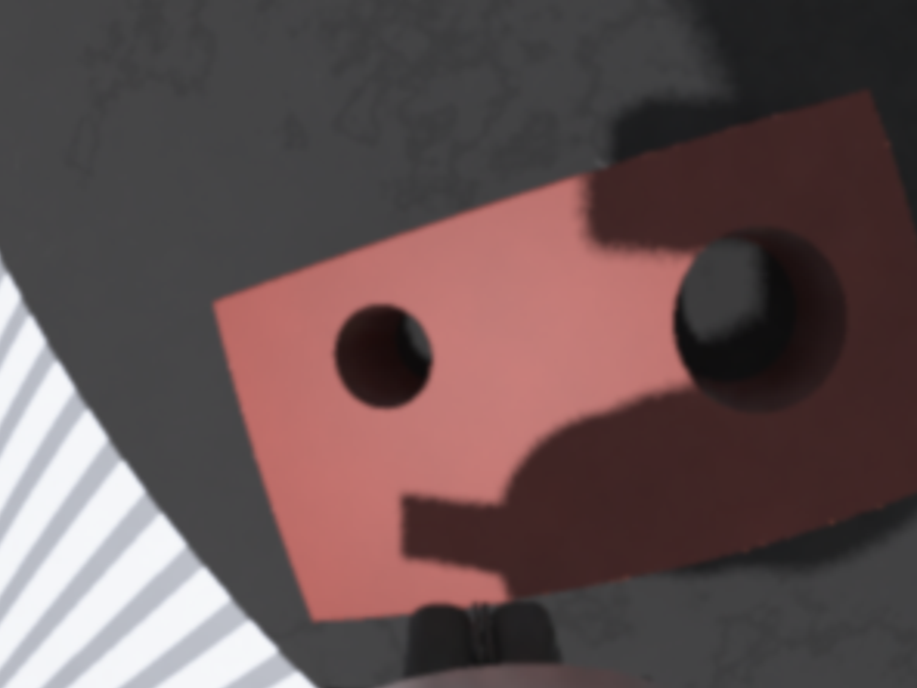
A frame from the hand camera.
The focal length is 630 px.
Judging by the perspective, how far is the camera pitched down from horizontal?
74 deg
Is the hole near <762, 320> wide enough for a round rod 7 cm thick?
no
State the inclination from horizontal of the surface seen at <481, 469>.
0 deg
